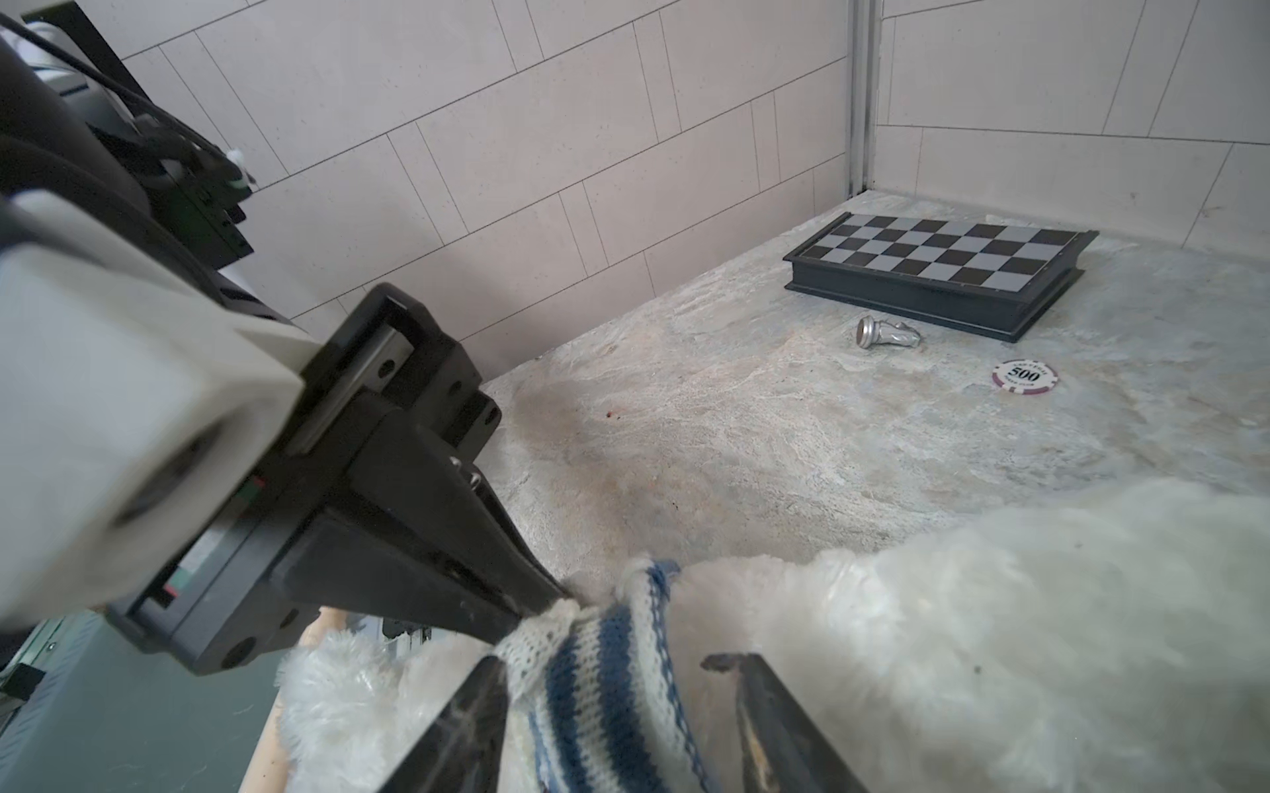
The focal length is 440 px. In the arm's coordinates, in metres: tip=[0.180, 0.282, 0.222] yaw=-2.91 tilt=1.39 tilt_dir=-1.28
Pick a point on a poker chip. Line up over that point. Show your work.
Poker chip: at (1025, 375)
Going straight down, the gripper lands at: (619, 701)
Offset right in the image: about 0.299 m
Offset up in the image: about 0.265 m
Image right, in the arm's axes = (cos(yaw), sin(yaw)) = (cos(-2.91), sin(-2.91)) = (-0.973, -0.230)
Image up, in the arm's axes = (-sin(yaw), cos(yaw)) = (0.230, -0.973)
Move = offset right * image right + offset up * image up = 0.299 * (-0.973, -0.230) + 0.265 * (0.230, -0.973) = (-0.230, -0.327) m
New position = tip + move = (0.180, 0.282) + (-0.230, -0.327) = (-0.050, -0.045) m
Distance to move = sqrt((-0.230)^2 + (-0.327)^2) = 0.400 m
Lined up already (within 0.02 m)? 0.400 >= 0.02, so no
